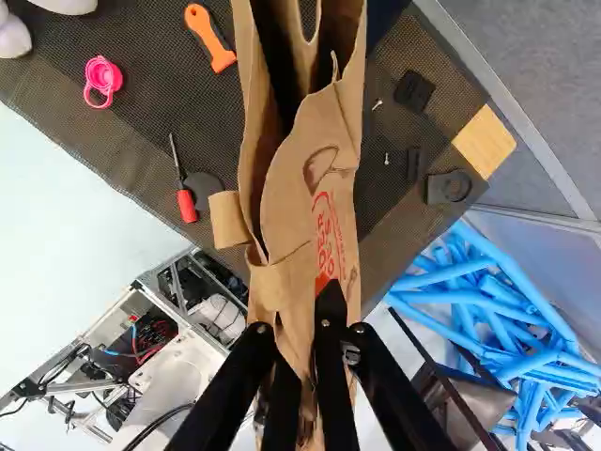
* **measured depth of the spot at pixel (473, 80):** 43.7 cm
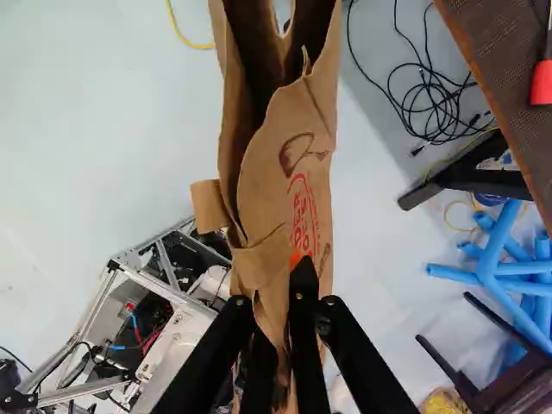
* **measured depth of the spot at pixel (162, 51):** 82.6 cm
